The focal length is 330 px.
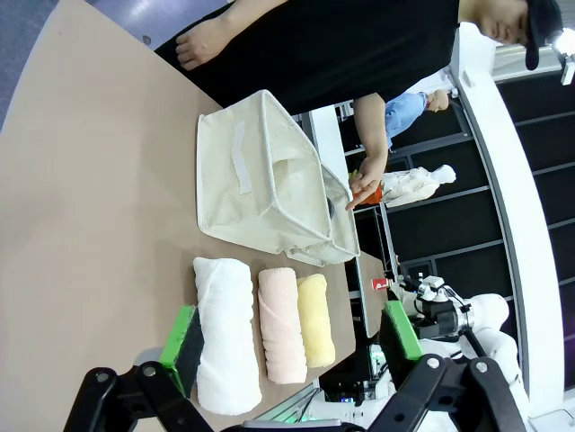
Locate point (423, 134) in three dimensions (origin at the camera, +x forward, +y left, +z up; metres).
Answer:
(4.129, -1.910, 1.201)

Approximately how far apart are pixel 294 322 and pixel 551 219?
13.341 feet

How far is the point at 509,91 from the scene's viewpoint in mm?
3518

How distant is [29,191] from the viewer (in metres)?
0.241

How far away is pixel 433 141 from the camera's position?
13.224 feet

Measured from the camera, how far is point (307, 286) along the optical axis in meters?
0.717

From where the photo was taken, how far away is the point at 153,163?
0.419 m

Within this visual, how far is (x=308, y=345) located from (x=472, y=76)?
463.9 centimetres

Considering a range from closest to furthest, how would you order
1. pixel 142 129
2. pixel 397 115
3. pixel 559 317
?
pixel 142 129, pixel 397 115, pixel 559 317

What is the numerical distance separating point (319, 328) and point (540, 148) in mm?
4278

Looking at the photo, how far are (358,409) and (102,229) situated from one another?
961 mm

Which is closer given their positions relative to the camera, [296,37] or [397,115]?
[296,37]

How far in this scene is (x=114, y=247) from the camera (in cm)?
33.1

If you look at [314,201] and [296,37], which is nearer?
[296,37]

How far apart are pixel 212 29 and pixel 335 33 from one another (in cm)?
23.8

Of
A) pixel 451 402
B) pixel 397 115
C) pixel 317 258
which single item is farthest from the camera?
pixel 397 115

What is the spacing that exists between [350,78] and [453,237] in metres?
3.634

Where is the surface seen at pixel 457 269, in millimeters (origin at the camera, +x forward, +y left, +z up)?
(3594, -2115, -592)

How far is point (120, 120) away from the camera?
0.372 meters

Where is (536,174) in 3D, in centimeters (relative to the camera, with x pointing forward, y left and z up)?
(321.1, -316.7, 59.4)

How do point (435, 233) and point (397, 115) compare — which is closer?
point (397, 115)

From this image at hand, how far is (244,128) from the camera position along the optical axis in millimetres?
501

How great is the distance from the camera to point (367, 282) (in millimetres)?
2181
